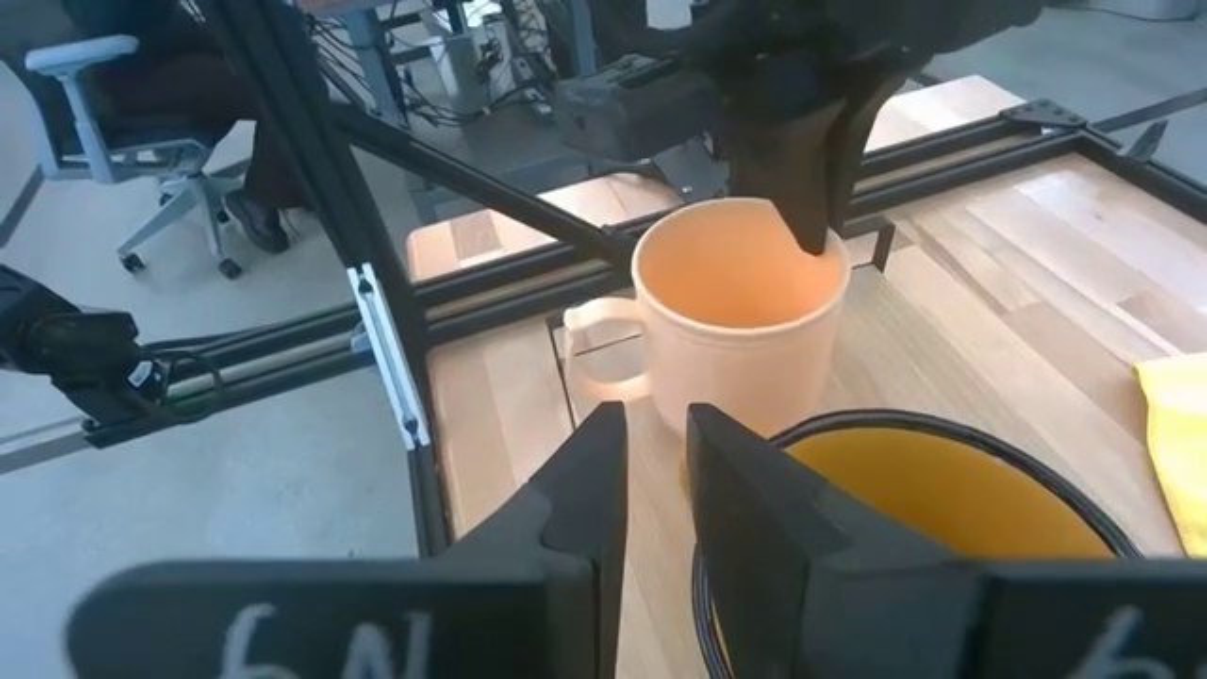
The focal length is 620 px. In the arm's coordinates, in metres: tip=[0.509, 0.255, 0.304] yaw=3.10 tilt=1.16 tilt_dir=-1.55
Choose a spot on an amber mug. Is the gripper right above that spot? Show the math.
Amber mug: pixel (936, 495)
Where the gripper would land: below the picture
Gap right in the picture ≈ 0.084 m
Gap up in the picture ≈ 0.043 m
Picture right, in the arm's axes = (cos(yaw), sin(yaw)) = (cos(3.10), sin(3.10)) = (-0.999, 0.042)
Picture up, in the arm's axes = (-sin(yaw), cos(yaw)) = (-0.042, -0.999)
Move = gap right × picture right + gap up × picture up = 0.084 × (-0.999, 0.042) + 0.043 × (-0.042, -0.999) = (-0.086, -0.039) m
New position = tip + move = (0.509, 0.255) + (-0.086, -0.039) = (0.423, 0.216) m
Distance to move = √((-0.086)² + (-0.039)²) = 0.094 m
Lined up (within 0.02 m)? 0.094 ≥ 0.02, so no
